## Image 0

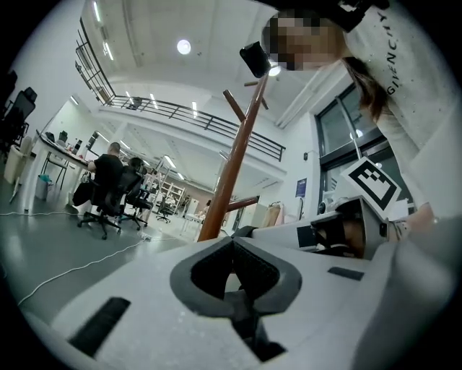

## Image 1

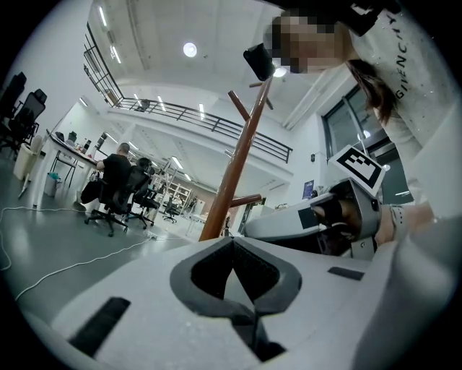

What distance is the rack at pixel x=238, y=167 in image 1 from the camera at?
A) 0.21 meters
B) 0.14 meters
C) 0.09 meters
A) 0.21 meters
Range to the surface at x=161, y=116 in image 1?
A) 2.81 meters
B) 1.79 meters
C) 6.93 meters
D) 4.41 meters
A) 2.81 meters
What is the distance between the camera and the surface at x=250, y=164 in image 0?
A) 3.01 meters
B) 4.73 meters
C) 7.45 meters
A) 3.01 meters
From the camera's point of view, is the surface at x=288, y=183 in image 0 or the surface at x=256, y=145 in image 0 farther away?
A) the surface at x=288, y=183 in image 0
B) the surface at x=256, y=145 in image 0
B) the surface at x=256, y=145 in image 0
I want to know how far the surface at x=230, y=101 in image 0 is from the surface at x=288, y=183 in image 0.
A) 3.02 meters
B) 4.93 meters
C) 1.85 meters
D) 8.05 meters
A) 3.02 meters
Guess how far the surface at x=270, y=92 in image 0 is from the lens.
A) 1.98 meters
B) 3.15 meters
B) 3.15 meters
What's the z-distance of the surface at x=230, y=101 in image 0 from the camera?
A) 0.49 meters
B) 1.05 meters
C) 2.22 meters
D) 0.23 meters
D) 0.23 meters
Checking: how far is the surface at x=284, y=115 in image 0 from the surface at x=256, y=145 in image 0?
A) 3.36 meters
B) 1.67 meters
B) 1.67 meters
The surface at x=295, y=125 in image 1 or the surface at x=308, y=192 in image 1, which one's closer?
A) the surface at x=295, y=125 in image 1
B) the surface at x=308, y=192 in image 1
B) the surface at x=308, y=192 in image 1
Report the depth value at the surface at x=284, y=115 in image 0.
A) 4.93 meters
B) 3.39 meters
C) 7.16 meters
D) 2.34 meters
B) 3.39 meters
